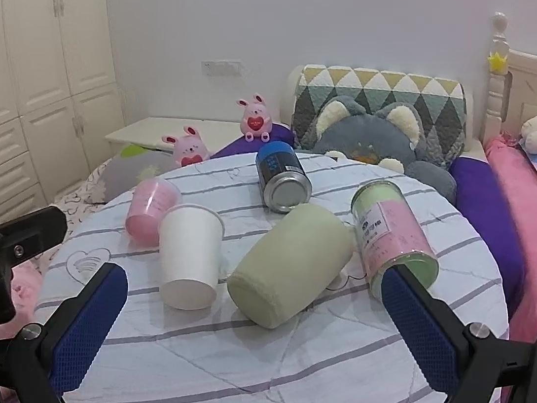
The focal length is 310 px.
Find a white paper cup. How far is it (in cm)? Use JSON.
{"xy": [191, 254], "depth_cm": 26.2}
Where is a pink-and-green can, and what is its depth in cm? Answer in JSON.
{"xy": [394, 233], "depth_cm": 25.1}
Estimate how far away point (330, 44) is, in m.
1.17
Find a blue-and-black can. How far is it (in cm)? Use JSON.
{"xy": [281, 176], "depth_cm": 38.4}
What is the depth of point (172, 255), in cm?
26.3
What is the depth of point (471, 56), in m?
0.88
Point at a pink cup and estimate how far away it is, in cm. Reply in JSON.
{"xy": [150, 209], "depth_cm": 34.5}
